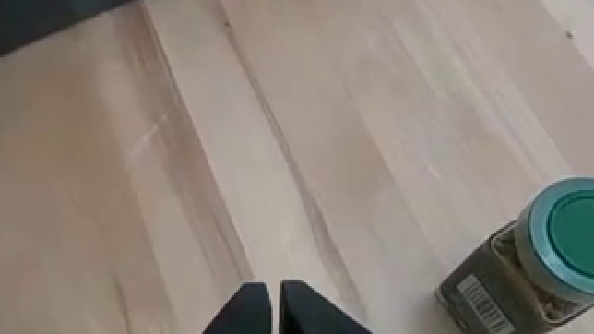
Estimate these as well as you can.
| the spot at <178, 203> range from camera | 335 millimetres |
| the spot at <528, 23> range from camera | 401 millimetres |
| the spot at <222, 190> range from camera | 340 millimetres |
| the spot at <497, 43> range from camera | 393 millimetres |
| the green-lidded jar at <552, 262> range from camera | 218 millimetres |
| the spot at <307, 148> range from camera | 355 millimetres |
